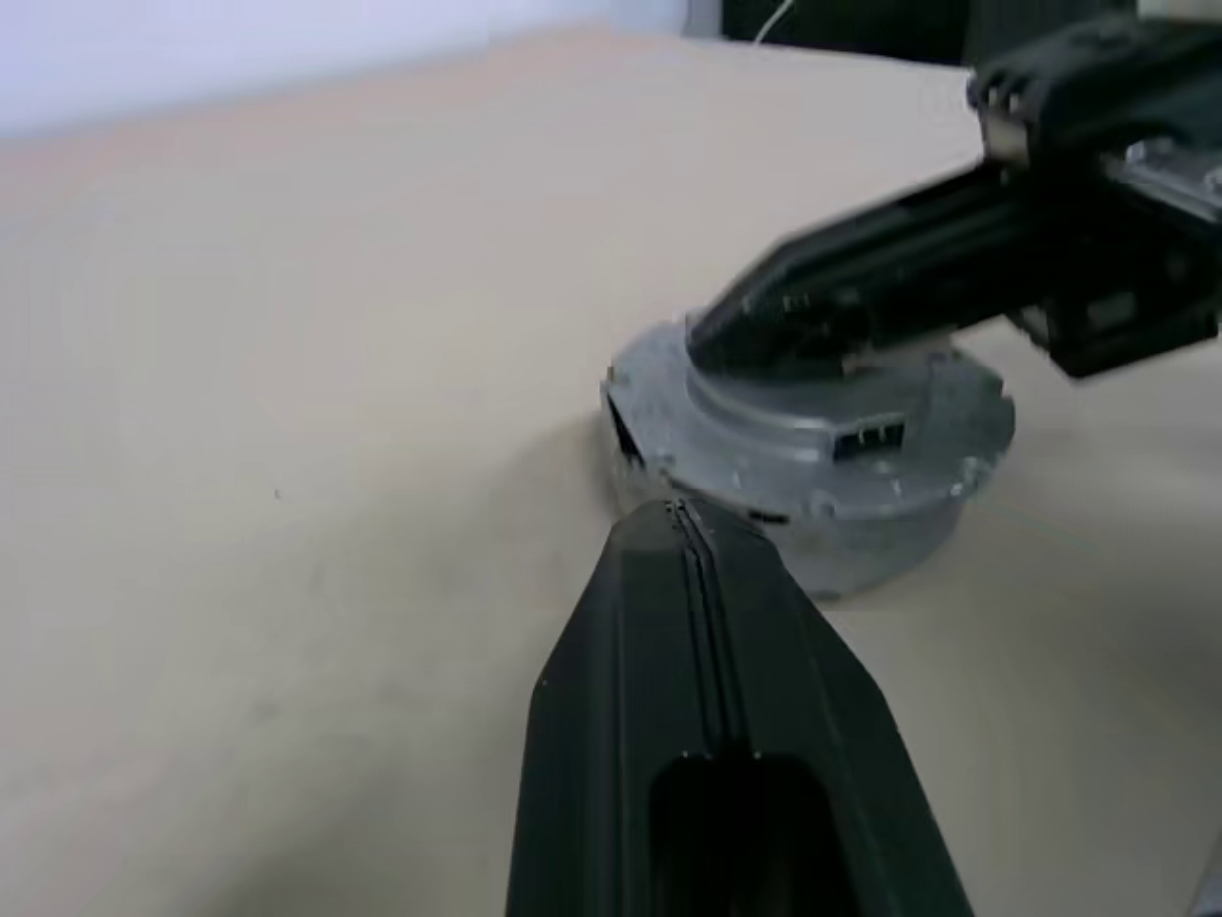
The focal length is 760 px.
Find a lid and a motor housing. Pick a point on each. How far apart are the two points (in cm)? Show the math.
Lid: pixel (812, 413), depth ≈ 16.4 cm
Motor housing: pixel (862, 543), depth ≈ 15.6 cm
Gap in the image plane ≈ 2.9 cm
Depth gap = 16.4 − 15.6 = 0.8 cm
Total distance = √(gap in the image plane² + depth gap²) = √(2.9² + 0.8²) = 3.0 cm
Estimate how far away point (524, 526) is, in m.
0.191
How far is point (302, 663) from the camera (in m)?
0.157
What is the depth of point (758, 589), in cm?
7.2
